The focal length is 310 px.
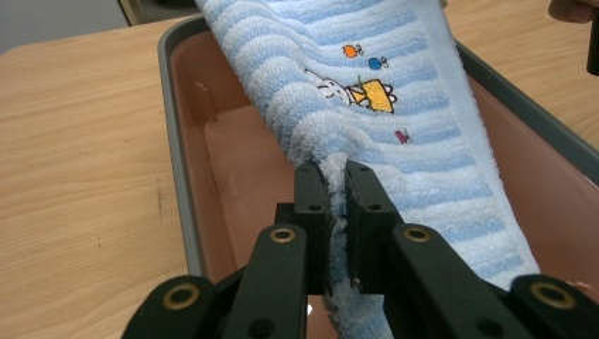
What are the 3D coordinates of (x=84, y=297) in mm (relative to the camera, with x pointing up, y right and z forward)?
(-80, -136, 191)

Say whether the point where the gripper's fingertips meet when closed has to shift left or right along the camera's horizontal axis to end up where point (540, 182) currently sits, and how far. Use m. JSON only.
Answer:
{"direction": "right", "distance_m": 0.127}

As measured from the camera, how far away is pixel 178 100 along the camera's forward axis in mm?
188

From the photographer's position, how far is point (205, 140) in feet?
0.874

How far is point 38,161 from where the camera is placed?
25.8 centimetres

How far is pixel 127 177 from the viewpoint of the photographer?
0.248 meters

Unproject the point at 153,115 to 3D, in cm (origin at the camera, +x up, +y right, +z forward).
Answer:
(5.2, -14.0, 29.3)

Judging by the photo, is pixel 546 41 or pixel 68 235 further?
pixel 546 41

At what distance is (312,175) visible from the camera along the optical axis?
3.84 inches

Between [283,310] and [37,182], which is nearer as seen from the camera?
[283,310]

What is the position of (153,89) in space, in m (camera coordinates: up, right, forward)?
(0.083, -0.151, 0.315)

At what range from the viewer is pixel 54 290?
0.194 metres

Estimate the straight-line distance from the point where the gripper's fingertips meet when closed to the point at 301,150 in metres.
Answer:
0.017

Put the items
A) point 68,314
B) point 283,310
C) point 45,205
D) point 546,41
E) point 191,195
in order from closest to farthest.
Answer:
1. point 283,310
2. point 191,195
3. point 68,314
4. point 45,205
5. point 546,41

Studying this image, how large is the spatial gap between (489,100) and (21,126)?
38.9 cm

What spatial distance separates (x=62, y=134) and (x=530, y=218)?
37.2cm

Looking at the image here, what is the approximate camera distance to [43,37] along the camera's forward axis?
1.089 m

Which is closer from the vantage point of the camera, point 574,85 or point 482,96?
point 482,96

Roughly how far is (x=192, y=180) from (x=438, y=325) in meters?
0.131

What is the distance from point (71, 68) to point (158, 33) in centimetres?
10.7

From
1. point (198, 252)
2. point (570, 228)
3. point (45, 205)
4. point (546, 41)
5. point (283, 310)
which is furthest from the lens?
point (546, 41)

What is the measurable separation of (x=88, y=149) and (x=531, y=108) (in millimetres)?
329

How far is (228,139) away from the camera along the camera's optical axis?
269mm

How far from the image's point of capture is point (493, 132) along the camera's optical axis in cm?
19.4

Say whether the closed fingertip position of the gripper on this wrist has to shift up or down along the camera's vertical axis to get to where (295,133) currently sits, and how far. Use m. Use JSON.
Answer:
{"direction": "up", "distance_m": 0.021}

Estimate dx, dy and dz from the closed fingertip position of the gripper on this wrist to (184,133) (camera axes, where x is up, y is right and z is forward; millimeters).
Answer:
(28, -74, 57)

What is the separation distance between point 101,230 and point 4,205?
84mm
